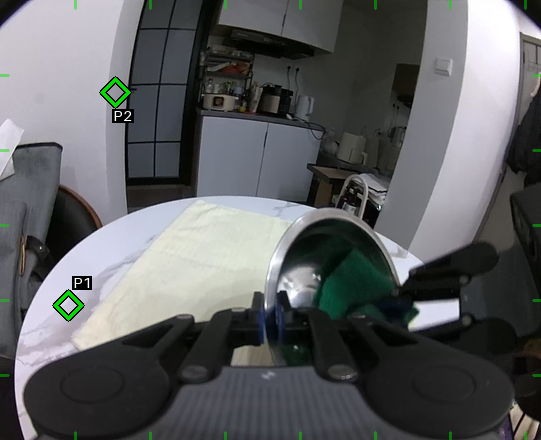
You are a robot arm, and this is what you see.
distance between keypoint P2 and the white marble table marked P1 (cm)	52.5
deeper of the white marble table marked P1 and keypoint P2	keypoint P2
